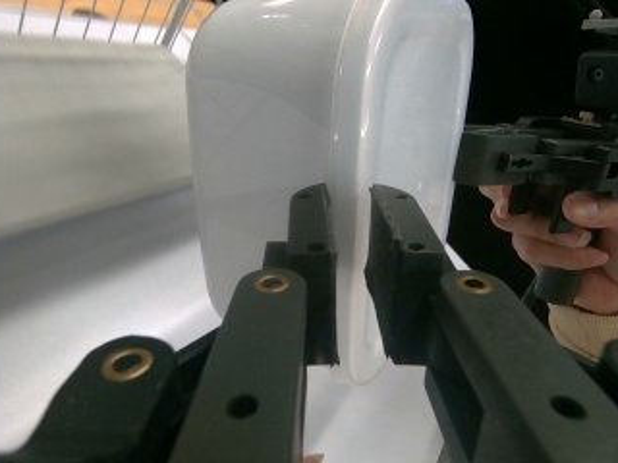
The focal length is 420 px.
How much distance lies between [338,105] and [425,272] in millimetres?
52

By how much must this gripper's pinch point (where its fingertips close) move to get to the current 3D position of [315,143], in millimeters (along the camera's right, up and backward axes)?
(-6, 21, -13)

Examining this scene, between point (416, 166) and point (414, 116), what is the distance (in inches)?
0.91

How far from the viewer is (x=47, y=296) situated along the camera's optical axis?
23.2 centimetres

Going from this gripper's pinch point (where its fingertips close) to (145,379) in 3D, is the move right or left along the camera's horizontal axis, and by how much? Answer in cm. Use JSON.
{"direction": "left", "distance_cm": 2.9}

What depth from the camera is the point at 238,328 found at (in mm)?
64

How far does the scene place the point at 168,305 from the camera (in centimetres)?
27.1

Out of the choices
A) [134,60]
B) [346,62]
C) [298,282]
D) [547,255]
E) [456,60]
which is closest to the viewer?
[298,282]

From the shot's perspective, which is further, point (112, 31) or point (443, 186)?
point (112, 31)

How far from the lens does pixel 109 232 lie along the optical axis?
0.278 metres

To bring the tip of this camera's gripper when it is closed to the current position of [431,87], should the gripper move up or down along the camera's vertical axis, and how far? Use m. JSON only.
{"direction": "up", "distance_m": 0.055}

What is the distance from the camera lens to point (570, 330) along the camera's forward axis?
0.269 metres

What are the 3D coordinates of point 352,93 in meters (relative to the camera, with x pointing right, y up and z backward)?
(0.011, 0.035, -0.107)

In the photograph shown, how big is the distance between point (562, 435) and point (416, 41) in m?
0.142

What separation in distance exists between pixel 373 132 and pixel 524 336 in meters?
0.068

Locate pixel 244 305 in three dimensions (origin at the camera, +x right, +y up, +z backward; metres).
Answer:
(-0.011, -0.012, -0.069)

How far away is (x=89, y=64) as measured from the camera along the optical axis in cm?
34.0

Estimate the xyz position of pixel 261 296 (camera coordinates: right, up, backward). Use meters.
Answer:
(-0.008, -0.011, -0.072)

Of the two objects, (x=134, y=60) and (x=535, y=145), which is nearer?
(x=535, y=145)

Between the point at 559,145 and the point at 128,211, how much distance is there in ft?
0.870

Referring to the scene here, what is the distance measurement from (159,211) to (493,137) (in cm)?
23.4

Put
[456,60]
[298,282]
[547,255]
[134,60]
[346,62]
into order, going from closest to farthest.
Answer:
[298,282] < [346,62] < [456,60] < [547,255] < [134,60]

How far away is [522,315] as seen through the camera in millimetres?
66

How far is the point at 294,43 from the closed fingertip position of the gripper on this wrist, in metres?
0.052

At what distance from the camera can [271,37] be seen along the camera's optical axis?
12.2 centimetres

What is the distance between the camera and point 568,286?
0.235 metres

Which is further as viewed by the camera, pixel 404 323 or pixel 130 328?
pixel 130 328
